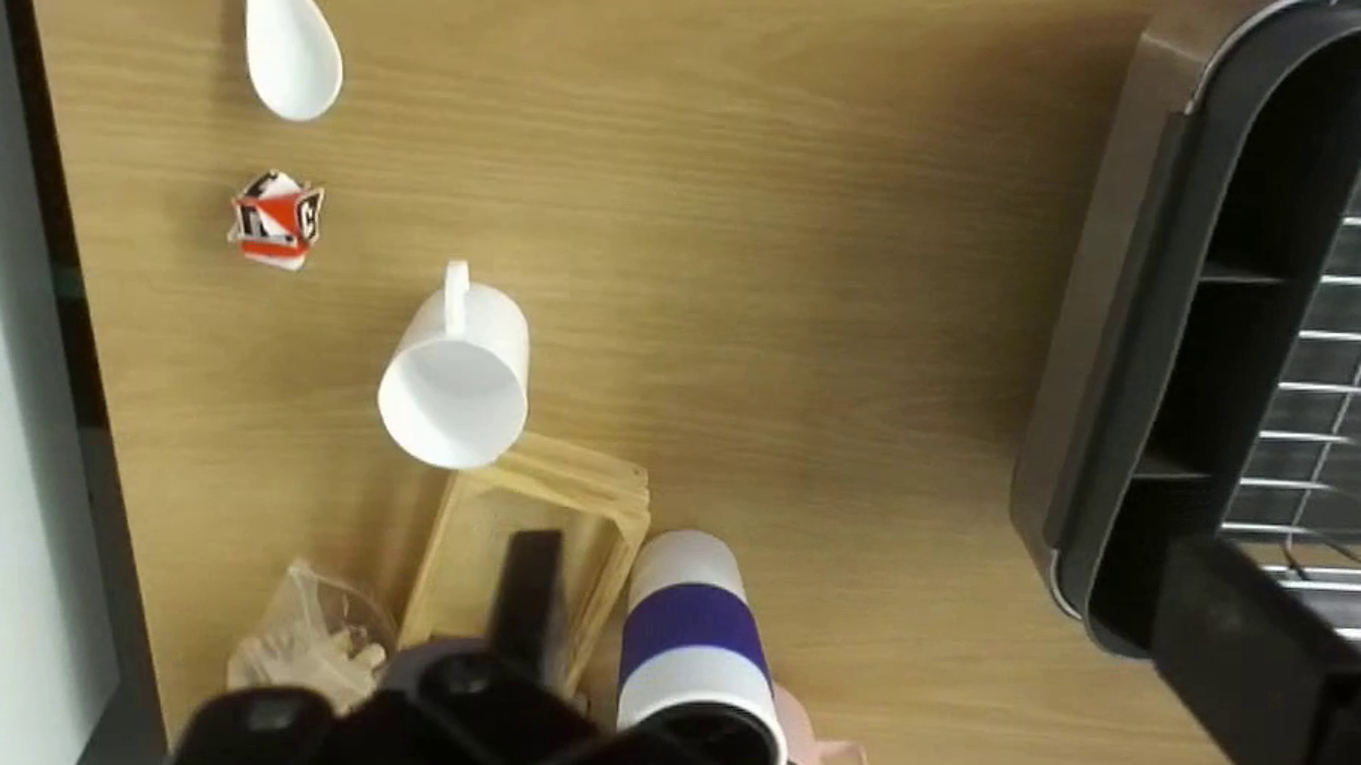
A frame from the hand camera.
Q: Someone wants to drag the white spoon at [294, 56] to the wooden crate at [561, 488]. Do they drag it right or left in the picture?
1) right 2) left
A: 1
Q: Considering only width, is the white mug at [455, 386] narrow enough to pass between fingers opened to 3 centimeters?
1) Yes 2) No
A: 2
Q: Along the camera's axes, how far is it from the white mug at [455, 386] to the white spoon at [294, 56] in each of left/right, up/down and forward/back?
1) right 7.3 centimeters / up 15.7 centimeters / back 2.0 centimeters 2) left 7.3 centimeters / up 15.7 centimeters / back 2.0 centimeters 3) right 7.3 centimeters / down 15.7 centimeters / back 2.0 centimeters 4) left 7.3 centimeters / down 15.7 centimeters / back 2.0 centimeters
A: 2
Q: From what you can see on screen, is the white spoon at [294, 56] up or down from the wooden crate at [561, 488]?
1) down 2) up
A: 2
